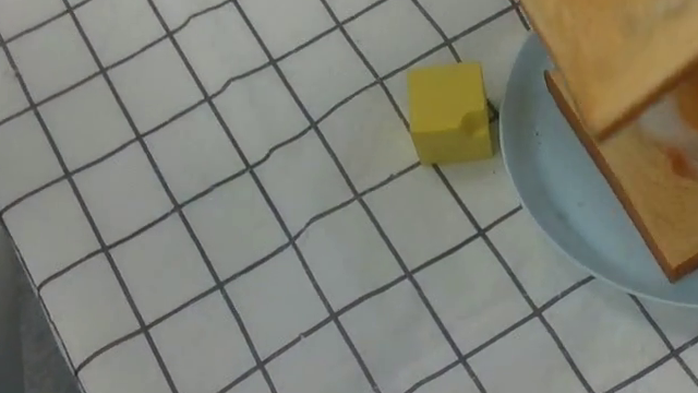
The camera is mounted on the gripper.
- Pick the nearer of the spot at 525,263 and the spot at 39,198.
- The spot at 525,263.
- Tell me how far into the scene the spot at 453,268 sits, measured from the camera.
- 18.0 inches.
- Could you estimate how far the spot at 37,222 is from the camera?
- 20.4 inches.
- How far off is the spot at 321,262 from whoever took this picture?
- 18.6 inches.
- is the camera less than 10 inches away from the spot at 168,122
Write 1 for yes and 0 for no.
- 0
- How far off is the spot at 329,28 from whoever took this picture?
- 21.0 inches.
